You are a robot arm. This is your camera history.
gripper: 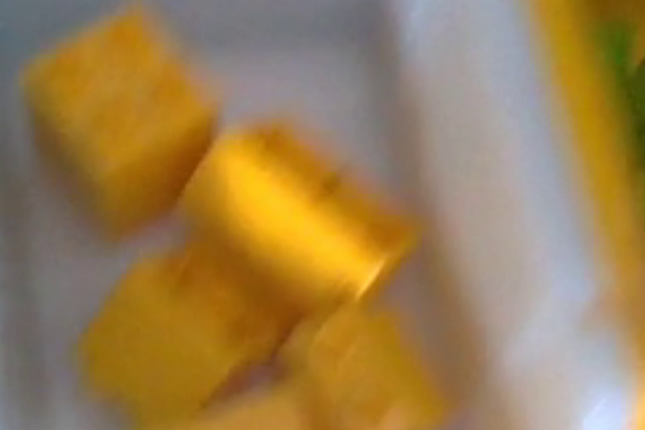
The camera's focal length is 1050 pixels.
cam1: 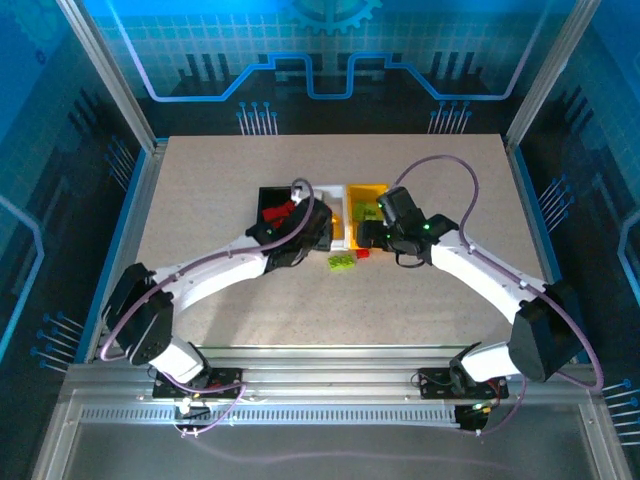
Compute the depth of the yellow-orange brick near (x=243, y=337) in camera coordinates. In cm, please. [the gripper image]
around 23.5 centimeters
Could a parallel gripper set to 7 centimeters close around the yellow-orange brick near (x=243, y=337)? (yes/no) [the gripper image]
yes
